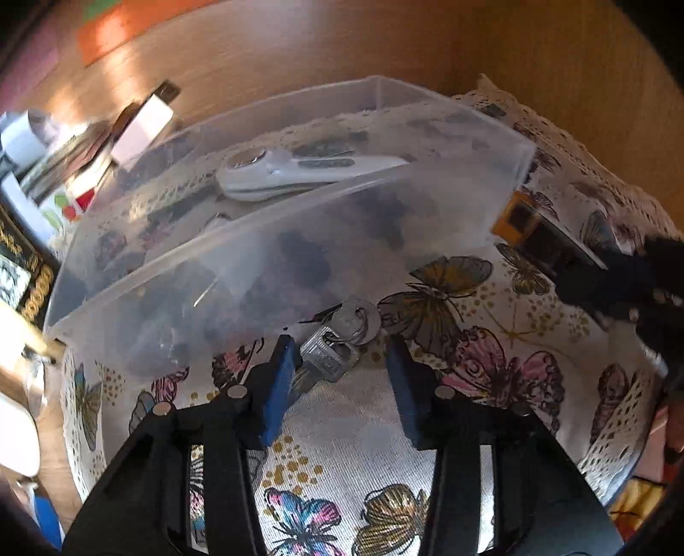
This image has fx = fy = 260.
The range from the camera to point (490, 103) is 28.5 centimeters.
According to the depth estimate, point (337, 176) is 17.9 centimeters from the camera.
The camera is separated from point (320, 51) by 24.2 centimeters.
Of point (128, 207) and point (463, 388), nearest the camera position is point (463, 388).
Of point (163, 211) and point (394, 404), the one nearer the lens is point (394, 404).
